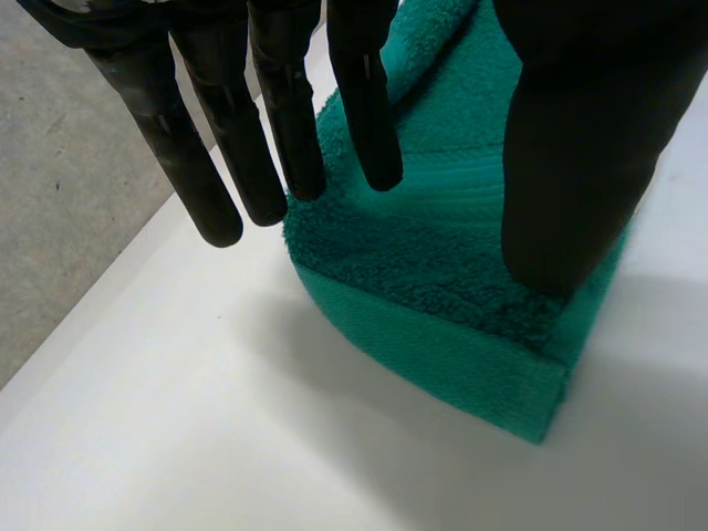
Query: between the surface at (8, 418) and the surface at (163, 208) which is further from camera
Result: It's the surface at (163, 208).
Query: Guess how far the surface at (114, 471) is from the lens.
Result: 19.8 centimeters.
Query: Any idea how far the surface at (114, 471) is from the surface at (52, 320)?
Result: approx 40.5 centimeters
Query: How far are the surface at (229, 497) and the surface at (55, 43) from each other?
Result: That's roughly 56.1 centimeters.
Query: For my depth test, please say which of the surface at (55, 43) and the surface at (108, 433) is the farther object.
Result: Farther: the surface at (55, 43)
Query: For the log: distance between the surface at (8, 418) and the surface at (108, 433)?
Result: Estimated: 23.7 centimeters.
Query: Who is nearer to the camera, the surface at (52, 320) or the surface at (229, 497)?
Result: I'd say the surface at (229, 497).
